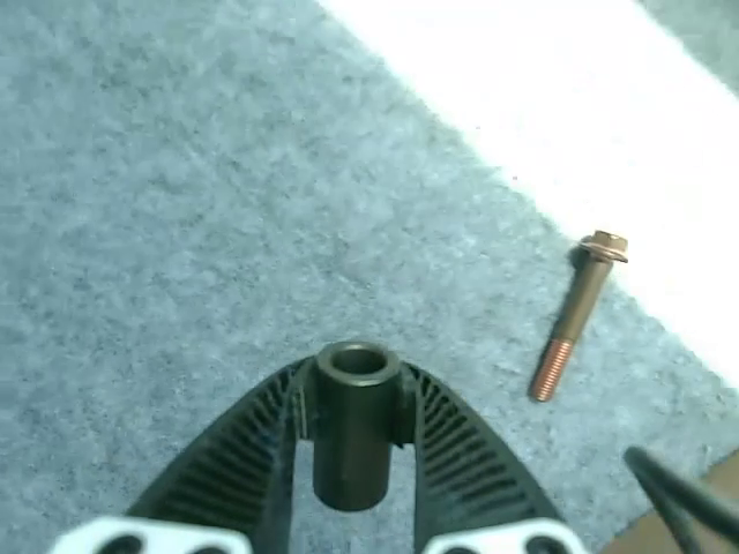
point (614, 174) camera distance: 21.5 cm
depth offset point (519, 99) relative to point (260, 418): 10.9 cm
depth at the dark cylindrical metal sleeve located at (352, 456): 11.5 cm
point (116, 208) observed depth: 21.4 cm
depth to point (107, 65): 20.8 cm
spatial distance point (554, 406) to the dark cylindrical metal sleeve located at (352, 456): 13.8 cm
point (443, 301) ↔ point (260, 418) distance: 12.9 cm
